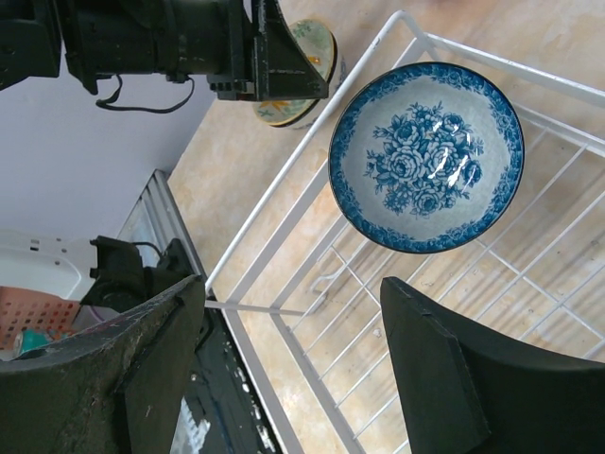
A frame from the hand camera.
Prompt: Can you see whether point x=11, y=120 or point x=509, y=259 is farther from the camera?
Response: Point x=11, y=120

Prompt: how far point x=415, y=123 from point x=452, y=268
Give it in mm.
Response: 121 millimeters

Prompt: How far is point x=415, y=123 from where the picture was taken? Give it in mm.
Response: 267 millimeters

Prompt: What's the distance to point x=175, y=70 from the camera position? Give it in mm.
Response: 289 millimeters

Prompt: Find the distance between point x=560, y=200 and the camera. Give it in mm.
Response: 261 millimeters

